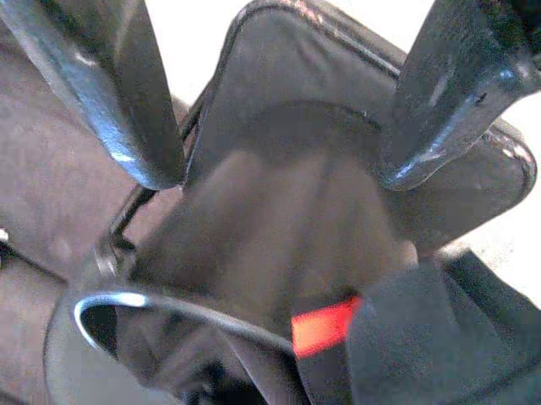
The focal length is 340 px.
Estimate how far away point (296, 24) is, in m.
0.313
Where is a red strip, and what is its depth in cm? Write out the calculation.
Pixel: (319, 329)
Opposite edges: (322, 309), (333, 345)
Size in the image = √((333 − 322)² + (345 − 309)²) = 38 px
Real size ≈ 1.3 cm
Depth = focal length × real size ÷ size in the image = 340 × 1.3 ÷ 38 = 11.6 cm
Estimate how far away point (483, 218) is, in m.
0.399
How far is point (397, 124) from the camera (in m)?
0.090
